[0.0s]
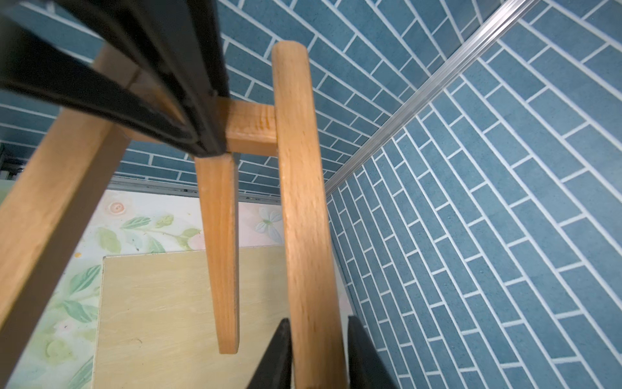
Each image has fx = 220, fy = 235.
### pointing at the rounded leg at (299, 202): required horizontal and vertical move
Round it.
Adjust 0 in to the left and 2 in up.

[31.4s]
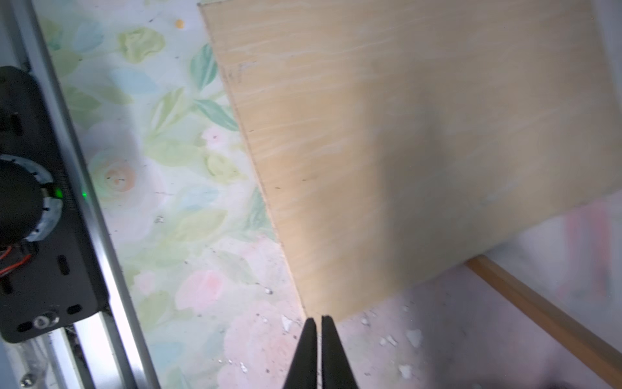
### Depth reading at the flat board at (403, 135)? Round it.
The flat board at (403, 135) sits about 9 in away.

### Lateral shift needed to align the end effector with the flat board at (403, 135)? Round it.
4 in to the right, approximately.

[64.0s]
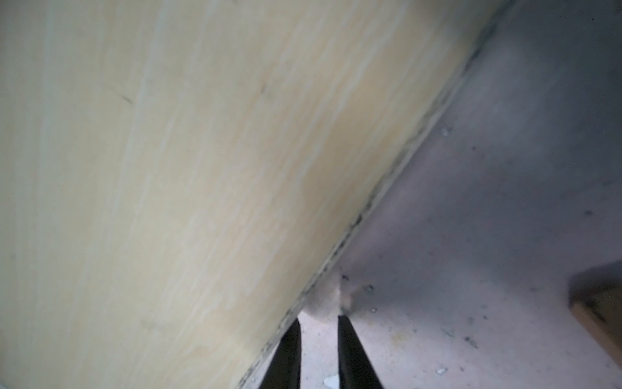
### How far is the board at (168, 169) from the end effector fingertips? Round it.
Distance is 3 in.

